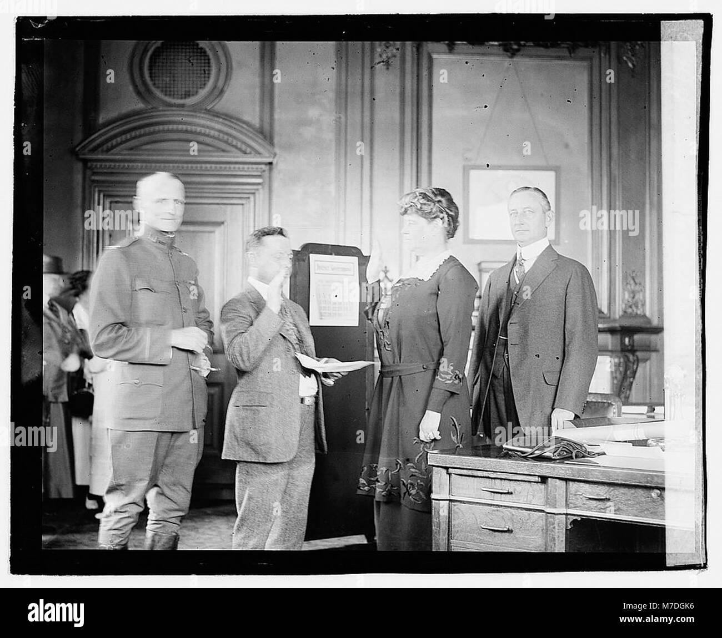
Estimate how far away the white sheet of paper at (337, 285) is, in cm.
316.0
